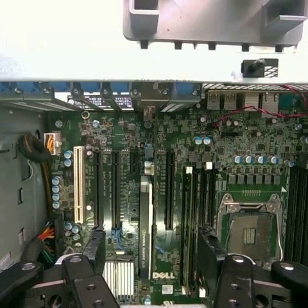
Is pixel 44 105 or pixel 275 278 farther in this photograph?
pixel 44 105

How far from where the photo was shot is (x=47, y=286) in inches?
3.33

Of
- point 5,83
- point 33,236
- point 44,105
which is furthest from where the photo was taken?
point 33,236

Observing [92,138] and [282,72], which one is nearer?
[282,72]

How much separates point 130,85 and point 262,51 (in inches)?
8.23

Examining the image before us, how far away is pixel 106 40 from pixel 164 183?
179 mm

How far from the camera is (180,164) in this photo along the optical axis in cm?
29.0

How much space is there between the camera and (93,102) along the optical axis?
0.676 ft

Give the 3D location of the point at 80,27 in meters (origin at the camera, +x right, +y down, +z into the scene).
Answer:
(-0.086, -0.148, 0.290)

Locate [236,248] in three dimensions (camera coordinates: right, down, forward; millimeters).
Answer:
(97, 111, 301)

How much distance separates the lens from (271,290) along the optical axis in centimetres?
8.9

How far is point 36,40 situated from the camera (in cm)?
28.9

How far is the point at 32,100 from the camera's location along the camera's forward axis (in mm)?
175

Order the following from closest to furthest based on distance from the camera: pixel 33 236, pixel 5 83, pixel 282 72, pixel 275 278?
pixel 275 278, pixel 282 72, pixel 5 83, pixel 33 236

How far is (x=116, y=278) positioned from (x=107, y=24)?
0.983ft

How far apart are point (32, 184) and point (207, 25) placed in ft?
0.857

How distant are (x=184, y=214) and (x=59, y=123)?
17.7 centimetres

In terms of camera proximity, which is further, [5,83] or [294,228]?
[294,228]

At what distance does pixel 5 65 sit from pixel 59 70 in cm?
2.9

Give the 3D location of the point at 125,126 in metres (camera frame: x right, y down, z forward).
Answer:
(-0.032, -0.030, 0.282)

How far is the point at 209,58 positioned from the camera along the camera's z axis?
0.135 metres

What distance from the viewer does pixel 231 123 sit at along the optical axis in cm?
28.7

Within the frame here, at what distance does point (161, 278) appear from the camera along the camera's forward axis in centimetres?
30.1
